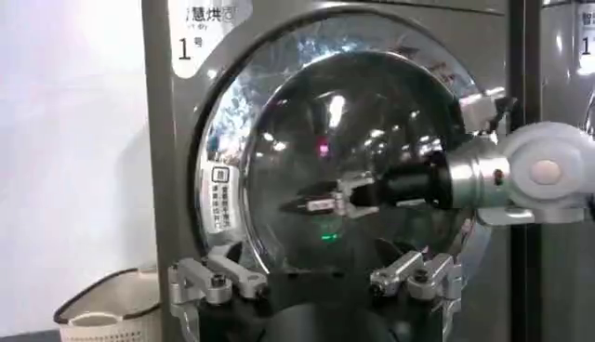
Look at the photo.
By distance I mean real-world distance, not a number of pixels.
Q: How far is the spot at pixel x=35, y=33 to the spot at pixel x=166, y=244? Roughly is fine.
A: About 119 cm.
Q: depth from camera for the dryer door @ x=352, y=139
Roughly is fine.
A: About 54 cm.
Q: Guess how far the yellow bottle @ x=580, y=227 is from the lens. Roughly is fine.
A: No yellow bottle visible.
